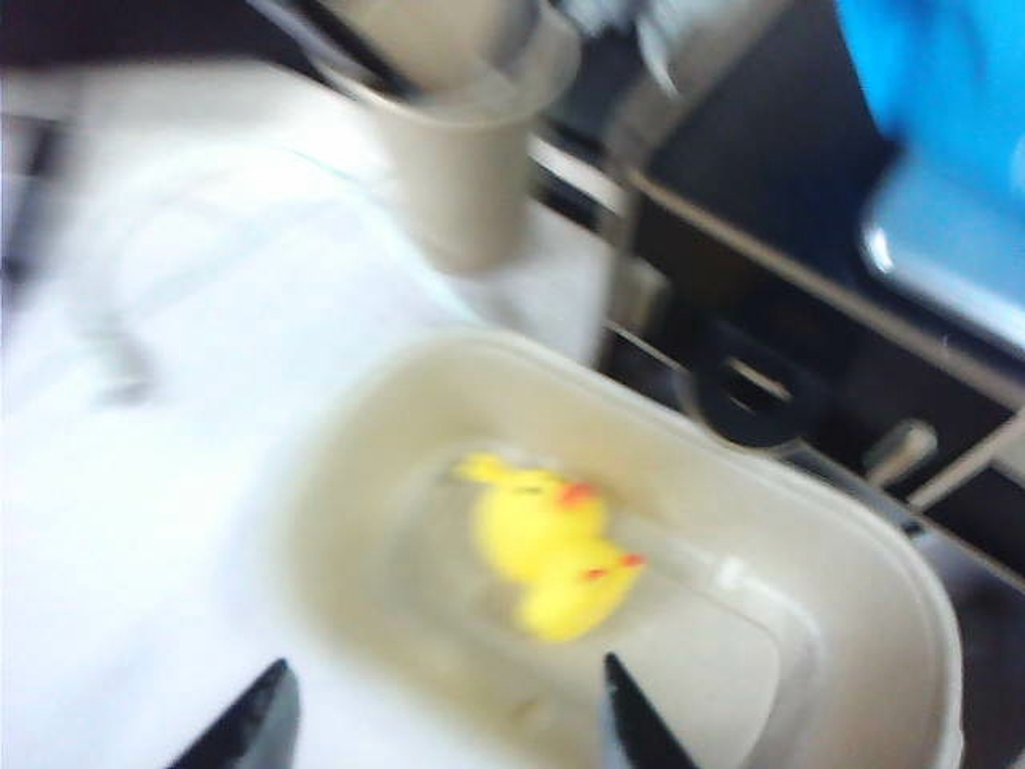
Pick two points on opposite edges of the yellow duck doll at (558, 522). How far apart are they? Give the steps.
True span ≈ 3.9 cm
Edge pixels: (492, 567), (599, 496)
Span in the image = √((599 - 492)² + (567 - 496)²) = 128 px
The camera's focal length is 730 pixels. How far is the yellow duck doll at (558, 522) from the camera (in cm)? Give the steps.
Distance from the camera = focal length × true span / span in the image = 730 × 3.9 / 128 = 22.2 cm
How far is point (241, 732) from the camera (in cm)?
8.1
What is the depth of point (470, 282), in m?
0.298
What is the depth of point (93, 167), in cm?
33.0
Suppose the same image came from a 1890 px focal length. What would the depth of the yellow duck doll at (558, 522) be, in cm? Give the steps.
Distance from the camera = focal length × true span / span in the image = 1890 × 3.9 / 128 = 57.6 cm
